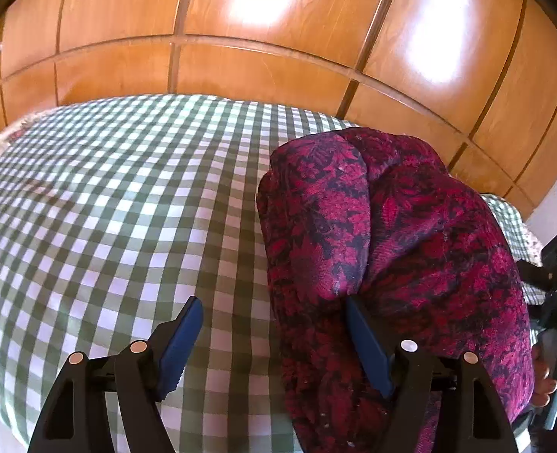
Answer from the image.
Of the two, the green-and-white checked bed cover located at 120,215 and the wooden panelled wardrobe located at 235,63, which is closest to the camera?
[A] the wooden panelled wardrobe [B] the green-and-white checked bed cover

B

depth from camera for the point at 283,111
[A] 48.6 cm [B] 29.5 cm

A

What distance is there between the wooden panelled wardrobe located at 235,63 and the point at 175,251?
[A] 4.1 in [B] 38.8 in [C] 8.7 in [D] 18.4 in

D

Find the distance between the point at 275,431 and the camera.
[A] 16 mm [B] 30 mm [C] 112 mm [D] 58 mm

C

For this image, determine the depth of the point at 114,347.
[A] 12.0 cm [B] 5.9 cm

A

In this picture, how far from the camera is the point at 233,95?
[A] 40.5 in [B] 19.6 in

B

